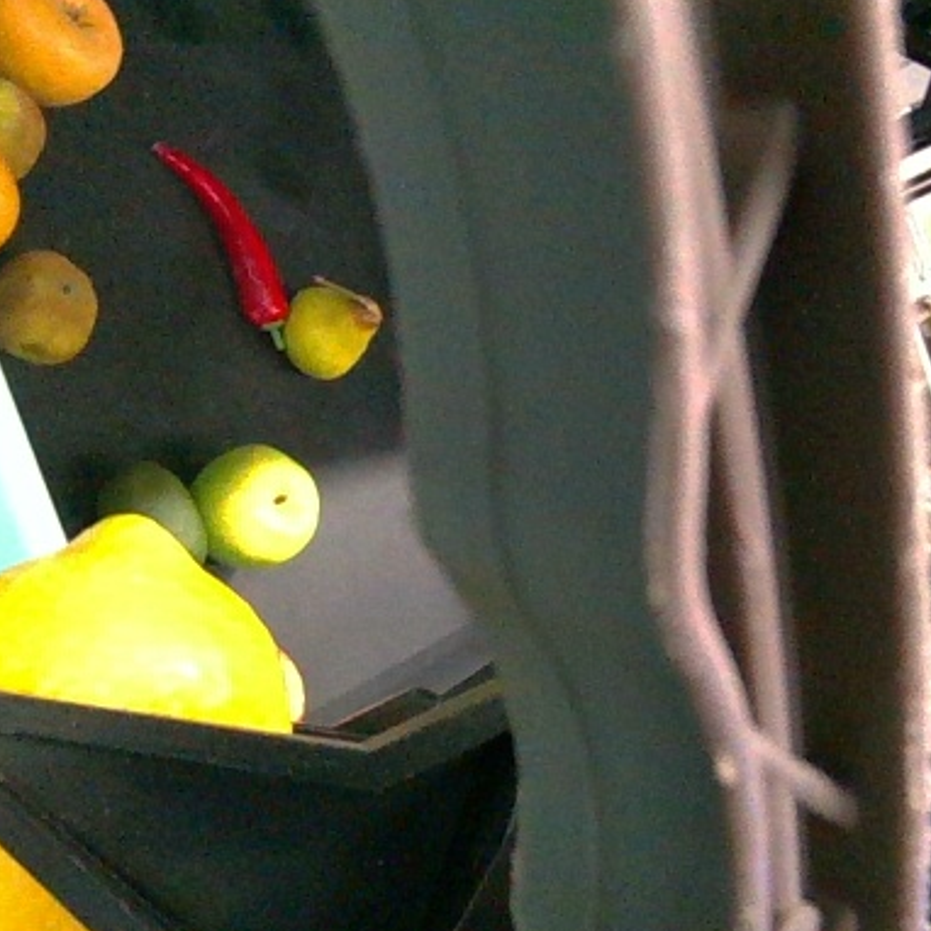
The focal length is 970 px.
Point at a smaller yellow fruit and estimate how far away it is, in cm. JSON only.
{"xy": [40, 305], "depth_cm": 51.8}
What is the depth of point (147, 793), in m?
0.11
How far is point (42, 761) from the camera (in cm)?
11.4
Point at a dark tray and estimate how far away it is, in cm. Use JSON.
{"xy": [159, 396], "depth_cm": 62.2}
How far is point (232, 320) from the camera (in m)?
0.70
